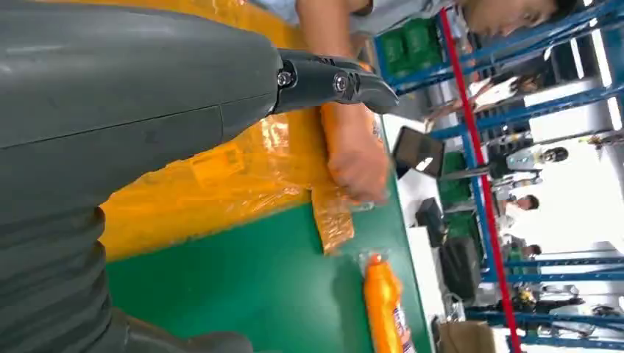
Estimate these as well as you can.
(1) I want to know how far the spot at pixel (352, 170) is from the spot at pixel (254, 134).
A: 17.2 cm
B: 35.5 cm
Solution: A
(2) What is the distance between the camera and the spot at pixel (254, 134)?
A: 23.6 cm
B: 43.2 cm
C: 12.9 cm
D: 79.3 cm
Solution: B
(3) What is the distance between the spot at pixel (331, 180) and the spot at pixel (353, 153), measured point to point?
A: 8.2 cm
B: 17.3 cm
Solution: A
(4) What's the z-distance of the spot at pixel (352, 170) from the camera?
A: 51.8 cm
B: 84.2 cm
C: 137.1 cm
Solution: A
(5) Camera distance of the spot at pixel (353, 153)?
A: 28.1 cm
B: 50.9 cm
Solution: B
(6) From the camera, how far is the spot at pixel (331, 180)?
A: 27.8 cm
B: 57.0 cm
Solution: B
